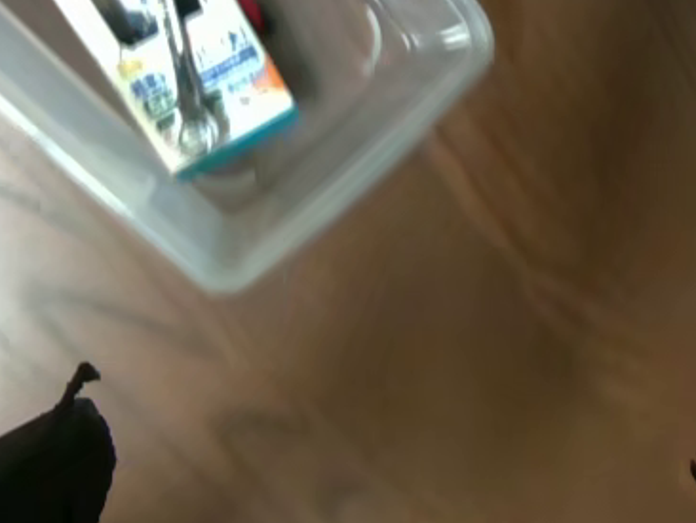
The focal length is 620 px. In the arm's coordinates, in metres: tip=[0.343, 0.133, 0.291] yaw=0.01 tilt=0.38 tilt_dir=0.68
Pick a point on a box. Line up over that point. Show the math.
Box: at (147, 65)
Spot straight below the gripper: (254, 186)
Offset right in the image ≈ -0.053 m
Offset up in the image ≈ 0.070 m
Image right, in the arm's axes = (cos(yaw), sin(yaw)) = (cos(0.01), sin(0.01)) = (1.000, 0.010)
Image up, in the arm's axes = (-sin(yaw), cos(yaw)) = (-0.010, 1.000)
Move = offset right · image right + offset up · image up = -0.053 · (1.000, 0.010) + 0.070 · (-0.010, 1.000) = (-0.054, 0.069) m
Goal = tip + move = (0.343, 0.133) + (-0.054, 0.069) = (0.289, 0.202) m
Length of the move = √((-0.054)² + 0.069²) = 0.088 m
Lined up to begin with (within 0.02 m)? 0.088 ≥ 0.02, so no
